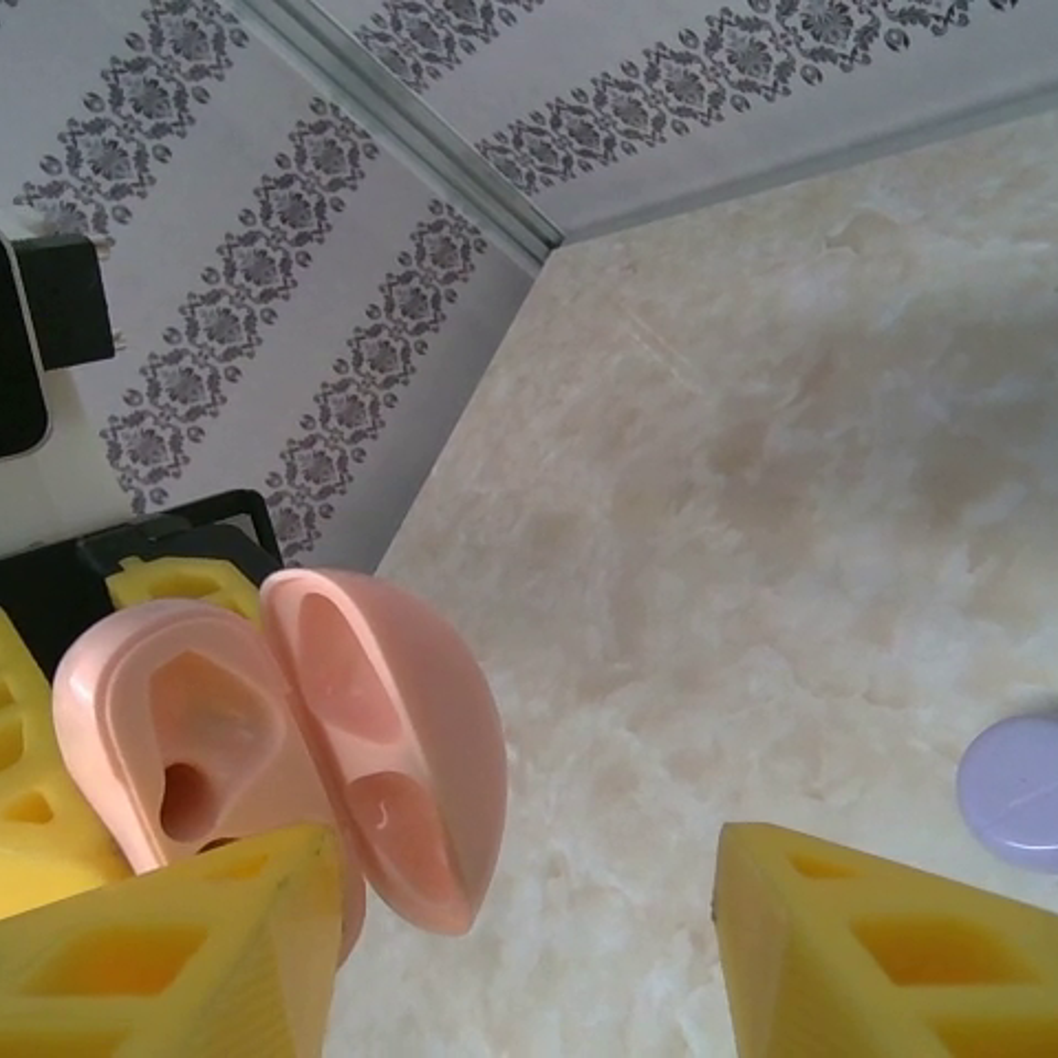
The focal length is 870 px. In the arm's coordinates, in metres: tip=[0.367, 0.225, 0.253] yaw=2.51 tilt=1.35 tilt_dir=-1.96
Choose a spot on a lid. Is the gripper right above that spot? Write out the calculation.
Lid: pixel (397, 739)
Spot straight below the gripper: right of the picture
Offset right in the picture ≈ -0.009 m
Offset up in the picture ≈ 0.014 m
Picture right, in the arm's axes = (cos(yaw), sin(yaw)) = (cos(2.51), sin(2.51)) = (-0.807, 0.590)
Picture up, in the arm's axes = (-sin(yaw), cos(yaw)) = (-0.590, -0.807)
Move = offset right * picture right + offset up * picture up = -0.009 * (-0.807, 0.590) + 0.014 * (-0.590, -0.807) = (-0.001, -0.017) m
Target = tip + move = (0.367, 0.225) + (-0.001, -0.017) = (0.366, 0.208) m
Distance to move = sqrt((-0.001)^2 + (-0.017)^2) = 0.017 m
Lined up (within 0.02 m)? 0.017 < 0.02, so yes
